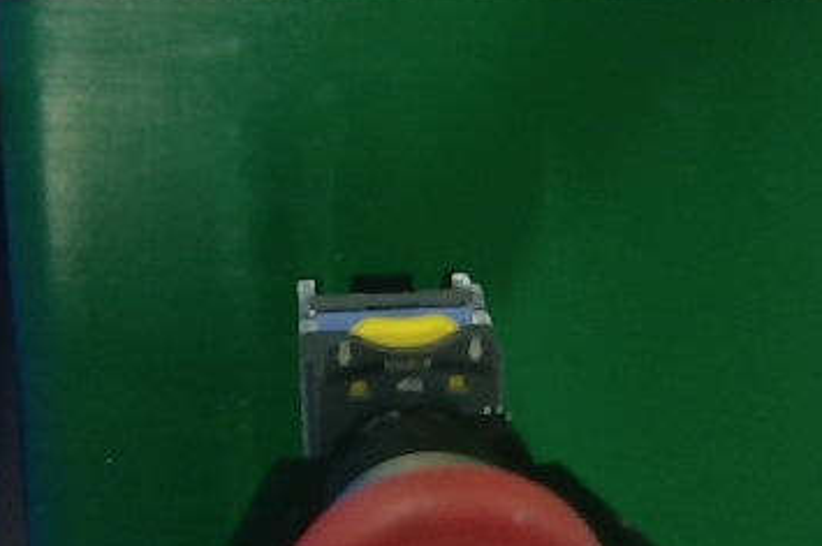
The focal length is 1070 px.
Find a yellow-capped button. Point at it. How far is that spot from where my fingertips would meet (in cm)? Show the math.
Where the fingertips would meet: at (416, 520), depth ≈ 16.0 cm
Yellow-capped button: at (397, 334), depth ≈ 14.7 cm
Forward = object depth − fingertip depth = 14.7 − 16.0 = -1.3 cm
Right of the fingertips ≈ -0.4 cm
Down from the fingertips ≈ -3.0 cm
Distance = √(forward² + right² + down²) = √((-1.3)² + (-0.4)² + (-3.0)²) = 3.3 cm
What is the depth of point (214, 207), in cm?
20.8
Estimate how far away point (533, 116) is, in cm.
21.1
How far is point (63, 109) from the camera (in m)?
0.203
